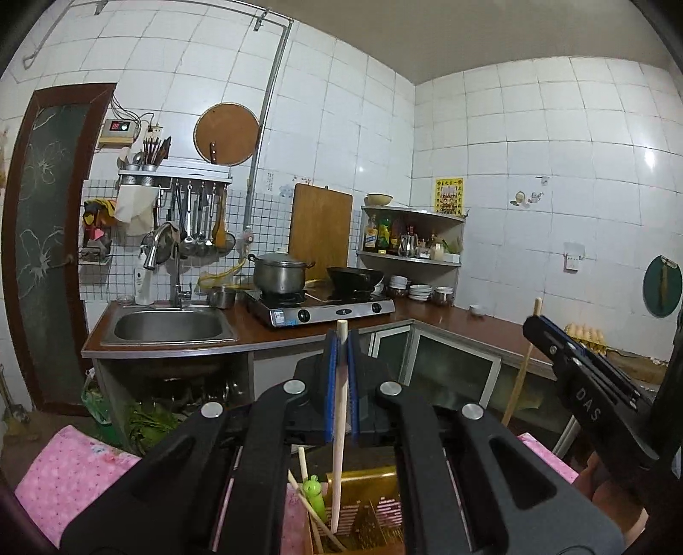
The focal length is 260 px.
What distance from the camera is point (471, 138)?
1.655 metres

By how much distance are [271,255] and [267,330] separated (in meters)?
0.352

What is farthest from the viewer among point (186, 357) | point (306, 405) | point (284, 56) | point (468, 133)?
point (468, 133)

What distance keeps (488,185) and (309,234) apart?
1291 mm

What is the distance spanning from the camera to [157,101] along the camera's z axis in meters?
0.899

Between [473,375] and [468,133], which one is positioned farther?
[468,133]

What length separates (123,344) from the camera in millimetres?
614

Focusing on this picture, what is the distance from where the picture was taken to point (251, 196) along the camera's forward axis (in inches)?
52.31

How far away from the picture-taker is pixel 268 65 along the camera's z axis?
3.987 feet

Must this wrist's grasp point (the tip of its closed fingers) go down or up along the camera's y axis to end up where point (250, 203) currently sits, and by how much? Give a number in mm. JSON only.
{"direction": "up", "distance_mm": 406}

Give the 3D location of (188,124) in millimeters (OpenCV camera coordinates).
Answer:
(-793, -765, 1048)

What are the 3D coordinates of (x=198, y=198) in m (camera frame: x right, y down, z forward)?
(-0.692, -0.353, 1.110)

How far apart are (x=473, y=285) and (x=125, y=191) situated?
2110 mm

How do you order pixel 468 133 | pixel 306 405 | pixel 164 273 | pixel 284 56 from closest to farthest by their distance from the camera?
pixel 306 405, pixel 164 273, pixel 284 56, pixel 468 133

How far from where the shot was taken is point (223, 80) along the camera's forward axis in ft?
3.572

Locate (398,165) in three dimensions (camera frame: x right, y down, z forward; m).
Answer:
(0.475, -0.878, 2.022)

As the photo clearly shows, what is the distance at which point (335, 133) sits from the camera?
1.608 meters

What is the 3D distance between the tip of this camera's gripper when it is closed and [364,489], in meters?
0.217

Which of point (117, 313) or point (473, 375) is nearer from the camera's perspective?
point (117, 313)

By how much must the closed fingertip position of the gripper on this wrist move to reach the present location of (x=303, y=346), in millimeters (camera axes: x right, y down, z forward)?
(-157, 276, 939)

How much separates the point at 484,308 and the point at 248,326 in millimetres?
1494

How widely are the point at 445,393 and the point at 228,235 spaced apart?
4.699 feet

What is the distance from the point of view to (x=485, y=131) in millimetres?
1551

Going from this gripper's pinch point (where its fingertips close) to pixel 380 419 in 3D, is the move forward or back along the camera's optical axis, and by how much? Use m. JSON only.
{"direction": "back", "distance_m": 0.064}

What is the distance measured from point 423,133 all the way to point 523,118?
36.63 inches

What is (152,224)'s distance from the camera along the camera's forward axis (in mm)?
977

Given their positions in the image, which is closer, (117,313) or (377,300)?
(117,313)
